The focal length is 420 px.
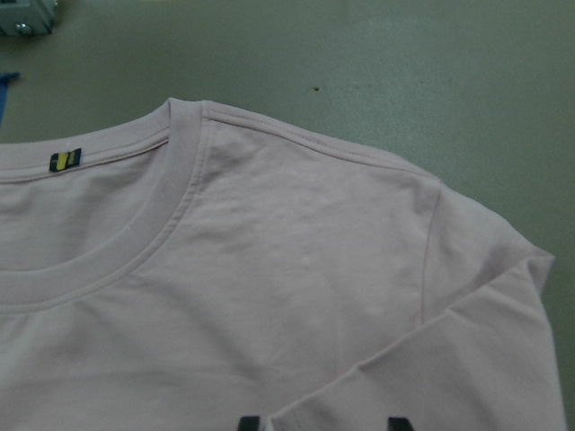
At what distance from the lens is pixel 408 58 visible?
0.24 meters

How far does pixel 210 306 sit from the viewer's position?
19.1 cm

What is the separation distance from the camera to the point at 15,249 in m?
0.20

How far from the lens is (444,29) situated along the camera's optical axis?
0.25m

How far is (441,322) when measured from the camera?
0.18 m

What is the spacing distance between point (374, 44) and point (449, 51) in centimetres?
4.4

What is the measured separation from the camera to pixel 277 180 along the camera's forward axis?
0.21 metres

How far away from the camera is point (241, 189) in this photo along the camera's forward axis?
21.3cm

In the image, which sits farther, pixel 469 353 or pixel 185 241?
pixel 185 241

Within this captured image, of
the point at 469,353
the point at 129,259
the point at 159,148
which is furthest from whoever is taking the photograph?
the point at 159,148

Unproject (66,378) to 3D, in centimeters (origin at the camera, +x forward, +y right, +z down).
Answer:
(18.1, -9.7, 7.2)

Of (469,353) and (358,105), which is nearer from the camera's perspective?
(469,353)

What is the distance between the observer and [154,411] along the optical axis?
0.577 ft

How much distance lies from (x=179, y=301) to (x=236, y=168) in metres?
0.07

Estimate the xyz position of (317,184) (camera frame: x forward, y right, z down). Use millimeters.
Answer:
(213, 15, -15)

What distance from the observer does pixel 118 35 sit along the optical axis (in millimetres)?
252

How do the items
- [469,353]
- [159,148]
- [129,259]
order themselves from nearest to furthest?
[469,353] → [129,259] → [159,148]

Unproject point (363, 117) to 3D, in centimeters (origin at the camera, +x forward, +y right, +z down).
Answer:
(23.0, 4.1, -5.4)

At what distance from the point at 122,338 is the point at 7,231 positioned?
0.273ft

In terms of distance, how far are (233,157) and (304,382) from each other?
0.12 m

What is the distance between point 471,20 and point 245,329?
0.739ft

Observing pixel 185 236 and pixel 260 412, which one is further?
pixel 185 236

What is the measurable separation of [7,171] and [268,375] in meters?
0.17
